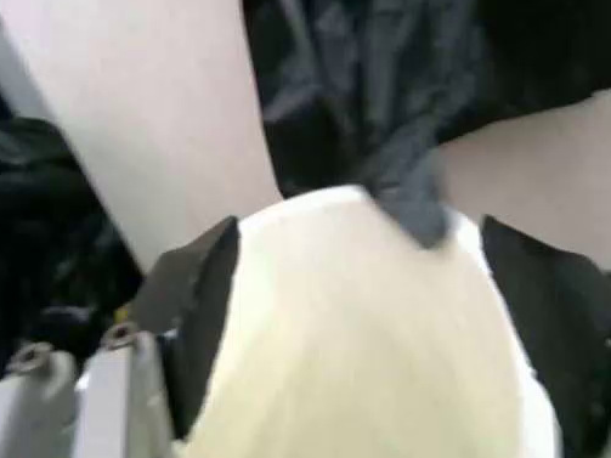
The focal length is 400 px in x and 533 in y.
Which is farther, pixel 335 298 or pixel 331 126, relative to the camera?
pixel 331 126

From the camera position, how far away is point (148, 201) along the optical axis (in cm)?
65.4

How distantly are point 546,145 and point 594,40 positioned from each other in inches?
3.81

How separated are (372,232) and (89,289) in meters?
0.62

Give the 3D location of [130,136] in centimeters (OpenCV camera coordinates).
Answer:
(-26.2, -10.4, 60.0)

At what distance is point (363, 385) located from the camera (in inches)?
12.29

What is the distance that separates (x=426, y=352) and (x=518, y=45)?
7.80 inches

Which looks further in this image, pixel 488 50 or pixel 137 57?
pixel 137 57

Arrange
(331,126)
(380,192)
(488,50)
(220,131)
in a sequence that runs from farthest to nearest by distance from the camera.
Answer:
(220,131) → (331,126) → (488,50) → (380,192)

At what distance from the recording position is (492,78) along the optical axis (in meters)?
0.32

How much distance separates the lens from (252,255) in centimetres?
30.2

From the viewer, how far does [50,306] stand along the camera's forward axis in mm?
662

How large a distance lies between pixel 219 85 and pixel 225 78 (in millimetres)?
13

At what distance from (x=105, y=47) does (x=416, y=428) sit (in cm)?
52.6

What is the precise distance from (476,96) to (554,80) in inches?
2.29

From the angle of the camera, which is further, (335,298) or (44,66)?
(44,66)

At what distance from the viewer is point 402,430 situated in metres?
0.30

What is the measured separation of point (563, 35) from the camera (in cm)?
29.0

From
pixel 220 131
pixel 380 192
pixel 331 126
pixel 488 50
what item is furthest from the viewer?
pixel 220 131

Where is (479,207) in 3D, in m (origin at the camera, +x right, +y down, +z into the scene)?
(0.190, -0.018, 0.423)

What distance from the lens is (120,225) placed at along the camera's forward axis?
0.73 metres

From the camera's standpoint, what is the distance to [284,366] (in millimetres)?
320

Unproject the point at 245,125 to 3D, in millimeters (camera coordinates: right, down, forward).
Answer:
(-74, -97, 501)
